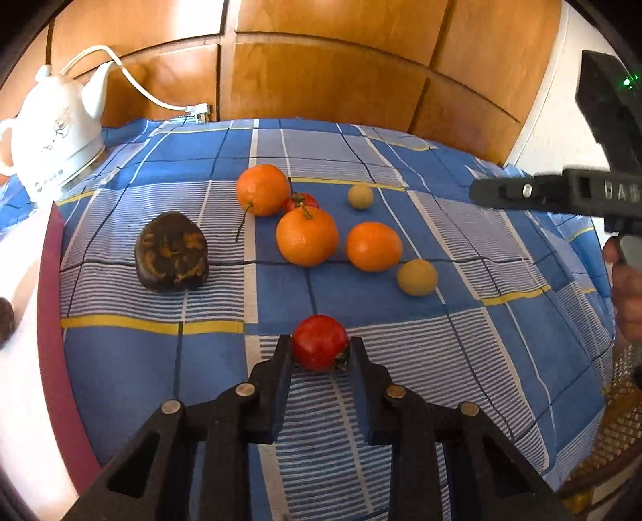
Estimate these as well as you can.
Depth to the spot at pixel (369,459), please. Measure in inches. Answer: 3.5
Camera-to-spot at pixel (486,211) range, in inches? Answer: 11.3
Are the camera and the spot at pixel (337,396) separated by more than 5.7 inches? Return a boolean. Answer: False
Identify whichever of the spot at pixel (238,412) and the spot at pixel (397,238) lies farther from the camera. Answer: spot at pixel (397,238)
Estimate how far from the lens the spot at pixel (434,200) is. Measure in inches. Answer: 10.3
